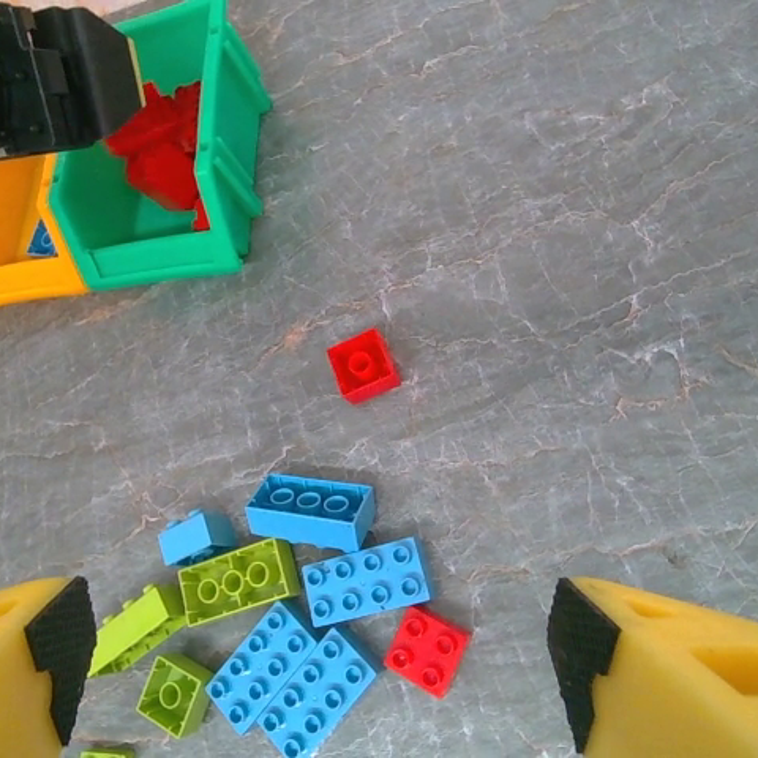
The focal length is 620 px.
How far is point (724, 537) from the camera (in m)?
0.281
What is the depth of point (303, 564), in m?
0.351
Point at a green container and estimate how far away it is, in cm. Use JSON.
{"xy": [116, 220], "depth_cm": 45.2}
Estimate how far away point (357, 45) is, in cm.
44.9
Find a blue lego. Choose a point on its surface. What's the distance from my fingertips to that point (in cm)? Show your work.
Where the fingertips would meet: pixel (320, 606), depth ≈ 9.3 cm
Blue lego: pixel (382, 577), depth ≈ 31.5 cm
Forward = object depth − fingertip depth = 31.5 − 9.3 = 22.2 cm
Right of the fingertips ≈ 3.3 cm
Down from the fingertips ≈ 6.9 cm
Straight-line distance = √(forward² + right² + down²) = √(22.2² + 3.3² + 6.9²) = 23.5 cm
